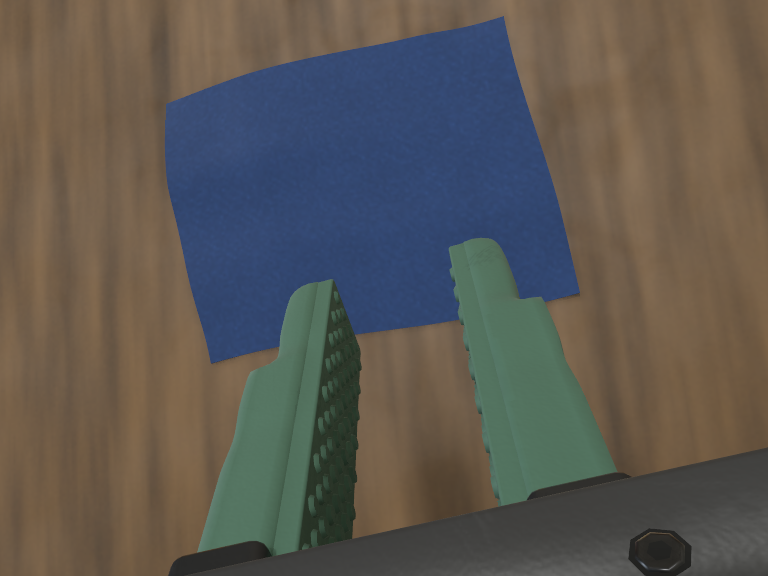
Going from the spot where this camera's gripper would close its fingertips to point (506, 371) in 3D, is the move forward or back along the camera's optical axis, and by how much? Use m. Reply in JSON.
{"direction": "back", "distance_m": 0.050}

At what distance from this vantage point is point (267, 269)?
264 mm

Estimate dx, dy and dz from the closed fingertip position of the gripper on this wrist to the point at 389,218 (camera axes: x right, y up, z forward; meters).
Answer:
(-0.002, 0.029, 0.106)

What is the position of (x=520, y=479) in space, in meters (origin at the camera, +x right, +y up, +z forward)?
(0.017, -0.023, 0.084)

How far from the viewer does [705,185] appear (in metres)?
0.241

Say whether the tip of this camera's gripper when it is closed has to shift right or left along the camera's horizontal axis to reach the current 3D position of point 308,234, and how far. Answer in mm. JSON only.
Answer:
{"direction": "left", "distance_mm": 33}

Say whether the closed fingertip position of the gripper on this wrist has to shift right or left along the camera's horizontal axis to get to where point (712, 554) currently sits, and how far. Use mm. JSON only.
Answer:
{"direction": "right", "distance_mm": 21}

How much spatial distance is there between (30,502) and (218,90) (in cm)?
17.8

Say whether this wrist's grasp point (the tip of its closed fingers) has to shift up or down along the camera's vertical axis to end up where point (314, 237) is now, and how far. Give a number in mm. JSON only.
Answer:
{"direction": "up", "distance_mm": 22}

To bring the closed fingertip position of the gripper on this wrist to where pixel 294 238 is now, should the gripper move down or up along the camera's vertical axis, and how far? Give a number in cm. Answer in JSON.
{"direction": "up", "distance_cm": 2.2}

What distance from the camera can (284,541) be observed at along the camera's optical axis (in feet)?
0.285

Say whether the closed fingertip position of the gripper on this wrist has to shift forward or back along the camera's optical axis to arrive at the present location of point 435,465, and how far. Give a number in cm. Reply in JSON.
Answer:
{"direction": "forward", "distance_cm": 9.2}

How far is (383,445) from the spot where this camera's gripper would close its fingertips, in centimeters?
11.0

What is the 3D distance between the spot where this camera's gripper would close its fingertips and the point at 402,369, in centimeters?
10.2

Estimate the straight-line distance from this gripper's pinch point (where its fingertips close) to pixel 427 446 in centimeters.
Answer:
10.8

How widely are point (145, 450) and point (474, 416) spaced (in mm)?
125

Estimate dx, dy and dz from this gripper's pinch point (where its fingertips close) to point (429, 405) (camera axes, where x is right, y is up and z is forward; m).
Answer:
(0.012, -0.039, 0.095)

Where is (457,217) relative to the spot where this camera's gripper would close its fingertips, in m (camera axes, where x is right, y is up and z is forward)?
(0.023, 0.028, 0.100)

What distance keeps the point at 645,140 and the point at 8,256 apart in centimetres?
25.5

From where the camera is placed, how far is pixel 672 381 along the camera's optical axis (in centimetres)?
23.4
